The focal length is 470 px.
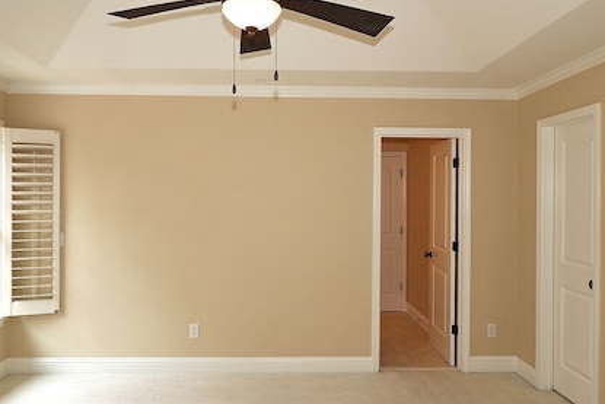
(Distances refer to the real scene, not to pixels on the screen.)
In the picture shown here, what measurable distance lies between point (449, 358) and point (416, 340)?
33.2 inches

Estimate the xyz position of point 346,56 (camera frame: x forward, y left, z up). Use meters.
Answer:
(3.61, -0.34, 1.11)

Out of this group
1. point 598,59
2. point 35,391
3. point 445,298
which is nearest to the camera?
point 598,59

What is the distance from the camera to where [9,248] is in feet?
12.9

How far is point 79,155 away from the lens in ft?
13.7

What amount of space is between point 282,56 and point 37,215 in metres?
2.52

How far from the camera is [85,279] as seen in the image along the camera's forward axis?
4181 mm

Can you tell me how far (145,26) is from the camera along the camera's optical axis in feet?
11.3

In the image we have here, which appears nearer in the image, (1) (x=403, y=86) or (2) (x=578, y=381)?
(2) (x=578, y=381)

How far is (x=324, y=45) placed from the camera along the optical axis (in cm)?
356

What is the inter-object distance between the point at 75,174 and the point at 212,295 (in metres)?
1.62

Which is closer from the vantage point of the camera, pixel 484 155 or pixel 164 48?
pixel 164 48

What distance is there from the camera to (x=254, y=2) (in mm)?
1764

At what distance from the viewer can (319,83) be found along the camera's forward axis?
4104 millimetres

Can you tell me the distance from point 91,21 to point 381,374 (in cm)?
368

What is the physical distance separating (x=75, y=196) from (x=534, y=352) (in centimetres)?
418

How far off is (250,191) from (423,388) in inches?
87.6

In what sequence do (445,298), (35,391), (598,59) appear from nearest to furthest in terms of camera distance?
(598,59) < (35,391) < (445,298)

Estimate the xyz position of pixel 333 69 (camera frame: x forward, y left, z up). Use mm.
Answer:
(3694, -240, 1037)

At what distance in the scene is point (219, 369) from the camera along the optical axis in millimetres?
4197

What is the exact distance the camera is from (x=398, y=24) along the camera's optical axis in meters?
3.42

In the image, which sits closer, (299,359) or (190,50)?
(190,50)

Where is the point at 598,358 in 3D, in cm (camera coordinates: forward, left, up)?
(317, -199, -105)
